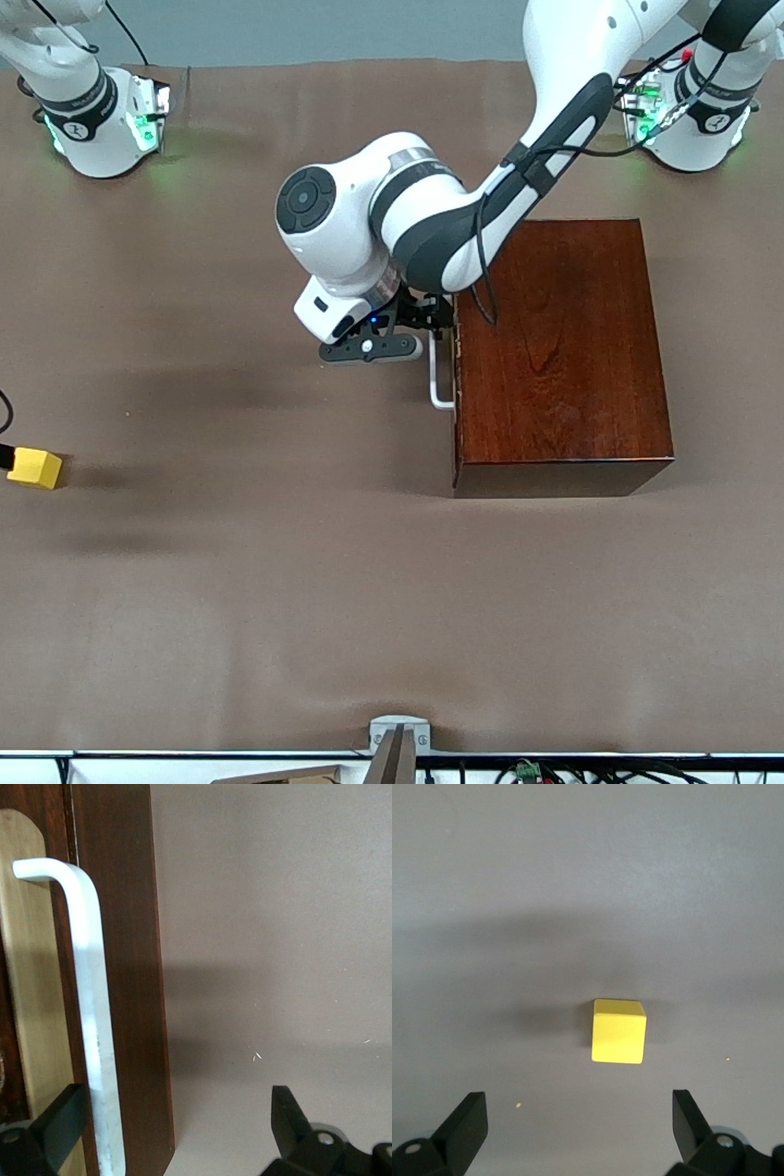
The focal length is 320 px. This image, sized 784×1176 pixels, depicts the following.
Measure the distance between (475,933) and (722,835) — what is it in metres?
0.265

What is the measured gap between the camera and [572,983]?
340 millimetres

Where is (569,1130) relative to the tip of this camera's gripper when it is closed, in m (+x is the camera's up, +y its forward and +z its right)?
(-0.123, 0.219, -0.018)

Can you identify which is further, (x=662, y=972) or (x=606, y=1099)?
(x=606, y=1099)

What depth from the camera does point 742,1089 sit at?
1.183ft

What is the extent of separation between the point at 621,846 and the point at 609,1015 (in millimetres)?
163

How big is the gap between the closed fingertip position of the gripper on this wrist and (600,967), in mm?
186

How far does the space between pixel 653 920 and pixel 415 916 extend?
0.244 m

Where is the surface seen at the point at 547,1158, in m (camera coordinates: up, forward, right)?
(-0.223, 0.394, -0.051)

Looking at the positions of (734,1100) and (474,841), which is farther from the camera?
(734,1100)

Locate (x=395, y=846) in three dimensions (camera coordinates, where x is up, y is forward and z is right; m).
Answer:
(0.130, 0.313, -0.187)

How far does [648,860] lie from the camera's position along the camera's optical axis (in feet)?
1.005

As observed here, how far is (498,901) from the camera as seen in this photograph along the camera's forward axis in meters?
0.322

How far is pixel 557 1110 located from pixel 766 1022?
26.1cm

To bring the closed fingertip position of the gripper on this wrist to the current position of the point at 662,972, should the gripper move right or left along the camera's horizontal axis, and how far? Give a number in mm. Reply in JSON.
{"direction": "right", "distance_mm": 84}

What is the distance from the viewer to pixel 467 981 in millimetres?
343

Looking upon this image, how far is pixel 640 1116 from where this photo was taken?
375 millimetres

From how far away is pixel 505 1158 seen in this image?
396 millimetres

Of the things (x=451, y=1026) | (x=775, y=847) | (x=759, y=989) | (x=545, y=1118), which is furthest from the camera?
(x=545, y=1118)

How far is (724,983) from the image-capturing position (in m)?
0.332

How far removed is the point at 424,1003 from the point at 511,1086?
0.135 metres

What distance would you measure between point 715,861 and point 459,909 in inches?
10.25

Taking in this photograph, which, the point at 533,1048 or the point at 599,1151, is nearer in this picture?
the point at 533,1048

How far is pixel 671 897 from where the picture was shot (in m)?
0.314

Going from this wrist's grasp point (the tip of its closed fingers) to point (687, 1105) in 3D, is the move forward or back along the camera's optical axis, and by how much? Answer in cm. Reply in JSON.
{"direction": "back", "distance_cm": 3.6}

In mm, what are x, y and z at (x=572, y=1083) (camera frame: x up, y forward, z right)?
(-120, 368, -17)

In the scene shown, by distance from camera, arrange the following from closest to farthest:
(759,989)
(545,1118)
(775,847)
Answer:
(775,847) → (759,989) → (545,1118)
